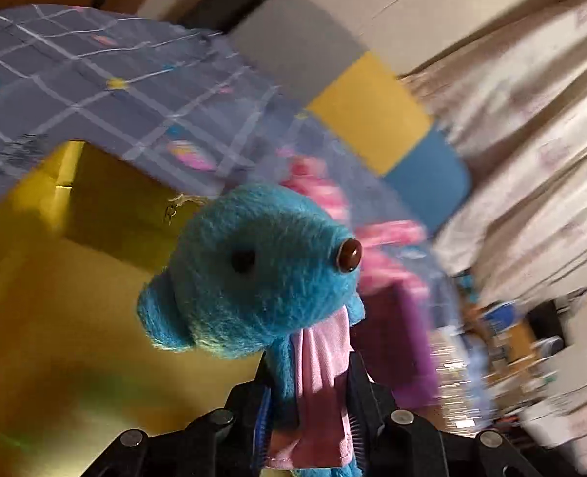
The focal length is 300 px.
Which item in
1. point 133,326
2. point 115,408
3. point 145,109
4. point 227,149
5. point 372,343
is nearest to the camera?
point 115,408

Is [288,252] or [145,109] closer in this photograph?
[288,252]

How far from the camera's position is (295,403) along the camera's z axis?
8.9 centimetres

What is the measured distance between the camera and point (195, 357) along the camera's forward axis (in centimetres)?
20.8

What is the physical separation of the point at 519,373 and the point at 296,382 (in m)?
2.64

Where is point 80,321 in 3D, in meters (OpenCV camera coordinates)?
(-0.145, 0.050, 0.159)

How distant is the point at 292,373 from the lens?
93 millimetres

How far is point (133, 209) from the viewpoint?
23.2 cm

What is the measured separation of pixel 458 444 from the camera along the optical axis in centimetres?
5.6

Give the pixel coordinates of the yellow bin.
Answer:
[49, 329]

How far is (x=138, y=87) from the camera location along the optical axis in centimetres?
37.5

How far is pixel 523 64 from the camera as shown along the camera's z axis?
85.9cm

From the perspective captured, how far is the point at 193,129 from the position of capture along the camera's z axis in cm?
40.3

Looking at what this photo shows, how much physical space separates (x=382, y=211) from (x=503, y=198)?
0.78 metres

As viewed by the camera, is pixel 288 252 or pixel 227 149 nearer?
pixel 288 252

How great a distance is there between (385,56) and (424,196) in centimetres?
62.1

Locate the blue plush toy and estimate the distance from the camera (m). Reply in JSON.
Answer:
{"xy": [249, 280], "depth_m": 0.084}

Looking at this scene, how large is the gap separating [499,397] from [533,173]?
7.336 ft

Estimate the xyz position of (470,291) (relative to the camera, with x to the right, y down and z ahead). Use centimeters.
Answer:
(87.6, 23.9, 128.2)
